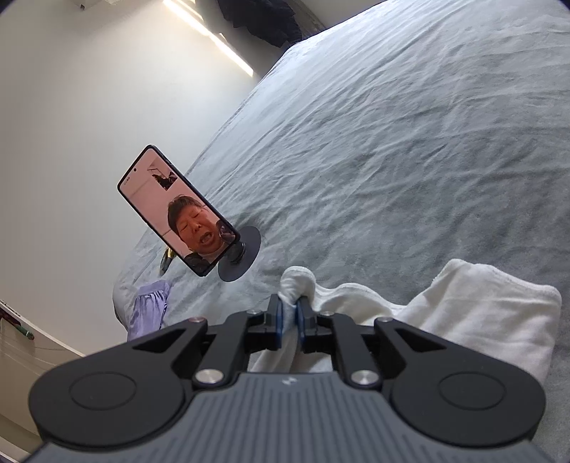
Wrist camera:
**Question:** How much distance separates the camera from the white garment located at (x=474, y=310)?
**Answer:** 0.098 metres from the camera.

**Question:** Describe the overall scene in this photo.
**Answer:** A black gripper reaches over a bed-like surface covered in wrinkled grey fabric, with a crumpled white cloth right in front of it. Farther back are a phone propped up beside a dark round object and a small purple cloth. The view is tilted, with a pale wall or curtain off to the left.

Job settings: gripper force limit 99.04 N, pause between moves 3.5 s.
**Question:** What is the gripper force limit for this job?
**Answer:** 99.04 N

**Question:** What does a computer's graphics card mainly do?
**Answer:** It processes and produces the images shown on the display.

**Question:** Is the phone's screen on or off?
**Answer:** On

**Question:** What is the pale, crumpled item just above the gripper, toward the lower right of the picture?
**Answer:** A piece of white cloth

